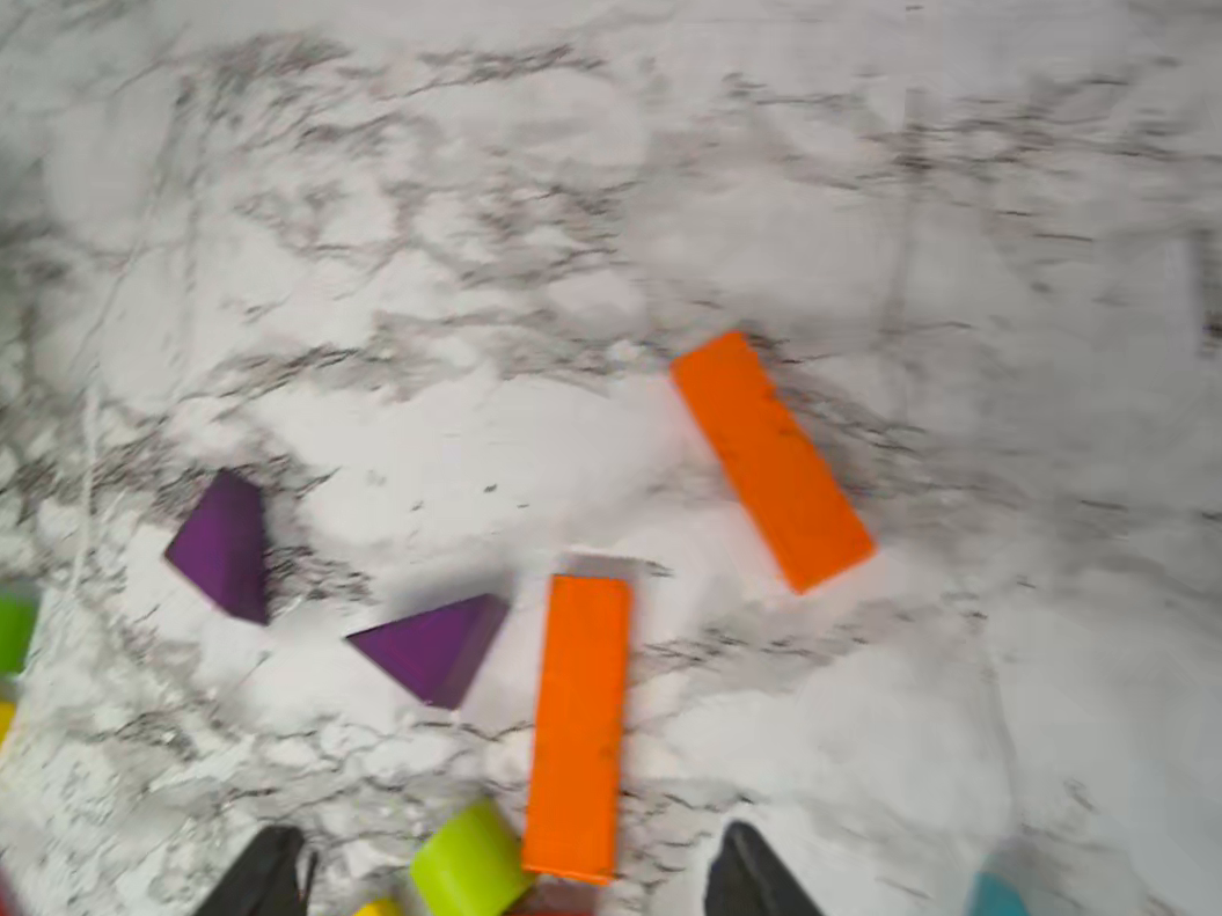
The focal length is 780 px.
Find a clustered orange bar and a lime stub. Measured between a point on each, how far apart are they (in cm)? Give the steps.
Clustered orange bar: at (579, 730), depth ≈ 26.0 cm
Lime stub: at (468, 889), depth ≈ 24.9 cm
Gap in the image plane ≈ 5.7 cm
Depth gap = 26.0 - 24.9 = 1.1 cm
Straight-line distance = √(gap in the image plane² + depth gap²) = √(5.7² + 1.1²) = 5.8 cm
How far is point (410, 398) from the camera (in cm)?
33.6
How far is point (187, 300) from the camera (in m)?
0.39
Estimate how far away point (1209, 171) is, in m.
0.28
